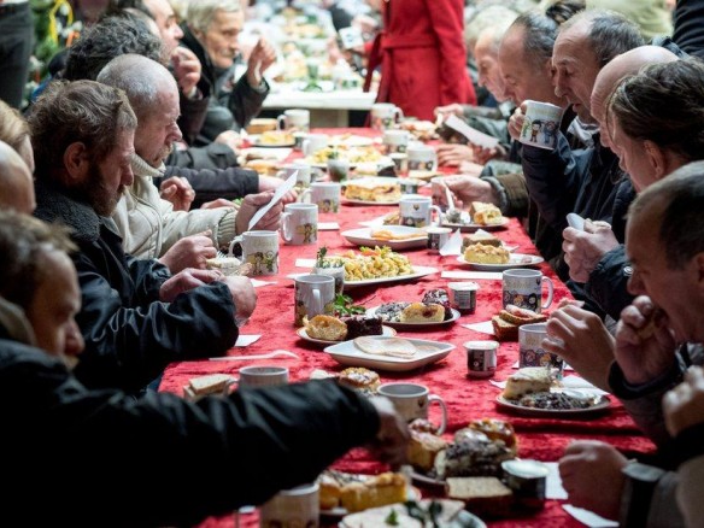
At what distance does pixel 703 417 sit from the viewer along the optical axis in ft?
5.11

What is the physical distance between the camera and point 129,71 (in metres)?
3.54

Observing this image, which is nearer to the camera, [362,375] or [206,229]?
[362,375]

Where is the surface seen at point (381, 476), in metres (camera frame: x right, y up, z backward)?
(0.05, -0.33, -1.81)

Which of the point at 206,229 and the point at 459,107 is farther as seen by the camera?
the point at 459,107

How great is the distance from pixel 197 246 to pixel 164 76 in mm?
551

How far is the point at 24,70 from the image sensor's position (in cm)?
728

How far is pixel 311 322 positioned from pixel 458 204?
210cm

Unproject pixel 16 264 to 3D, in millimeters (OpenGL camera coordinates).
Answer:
(-426, -1, -1485)

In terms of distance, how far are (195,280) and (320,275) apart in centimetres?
32

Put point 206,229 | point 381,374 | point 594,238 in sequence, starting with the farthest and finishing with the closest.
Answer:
point 206,229 > point 594,238 > point 381,374

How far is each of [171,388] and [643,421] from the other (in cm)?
96

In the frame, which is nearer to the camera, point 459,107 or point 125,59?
point 125,59

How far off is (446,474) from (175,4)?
6980 mm

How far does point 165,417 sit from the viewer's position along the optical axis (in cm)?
148

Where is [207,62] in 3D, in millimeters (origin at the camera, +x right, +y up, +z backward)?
(-816, 1143, -6634)

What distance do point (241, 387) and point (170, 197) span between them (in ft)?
8.97

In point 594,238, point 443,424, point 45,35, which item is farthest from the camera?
point 45,35

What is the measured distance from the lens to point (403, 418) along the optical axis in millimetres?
1879

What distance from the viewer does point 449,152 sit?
5.95m

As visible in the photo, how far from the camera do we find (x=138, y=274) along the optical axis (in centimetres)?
321

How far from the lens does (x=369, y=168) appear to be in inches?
214

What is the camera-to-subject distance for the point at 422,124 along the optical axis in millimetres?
7133
